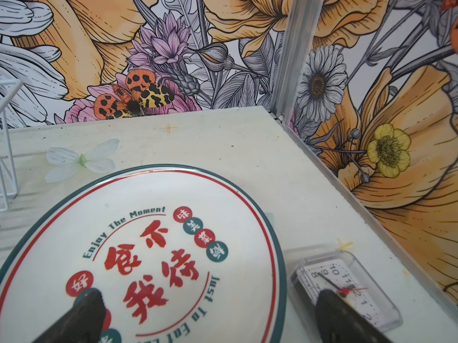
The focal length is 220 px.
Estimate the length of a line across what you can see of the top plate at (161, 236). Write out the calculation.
Actual span ≈ 19.8 cm
Edge pixels: (4, 263), (283, 261)
Apparent span = √((283 - 4)² + (263 - 261)²) = 279 px
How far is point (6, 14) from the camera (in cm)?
30.5
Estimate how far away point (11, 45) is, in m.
0.327
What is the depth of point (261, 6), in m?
0.374
